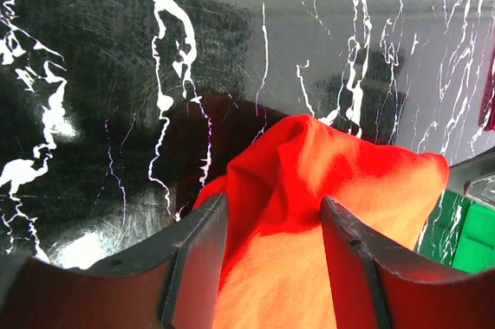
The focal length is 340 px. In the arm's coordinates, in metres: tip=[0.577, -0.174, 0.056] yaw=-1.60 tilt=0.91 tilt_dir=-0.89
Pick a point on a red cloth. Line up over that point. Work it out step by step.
Red cloth: at (347, 183)
Spot straight below the gripper: (274, 203)
Gap right in the picture ≈ 0.043 m
Gap up in the picture ≈ 0.001 m
Picture right, in the arm's axes = (cos(yaw), sin(yaw)) = (cos(-1.60), sin(-1.60)) = (-0.029, -1.000)
Picture up, in the arm's axes = (-sin(yaw), cos(yaw)) = (1.000, -0.029)
Move = gap right × picture right + gap up × picture up = 0.043 × (-0.029, -1.000) + 0.001 × (1.000, -0.029) = (0.000, -0.043) m
New position = tip + move = (0.577, -0.174) + (0.000, -0.043) = (0.577, -0.217) m
Length of the move = √(0.000² + (-0.043)²) = 0.043 m
Lined up before the move (within 0.02 m)? 0.043 ≥ 0.02, so no
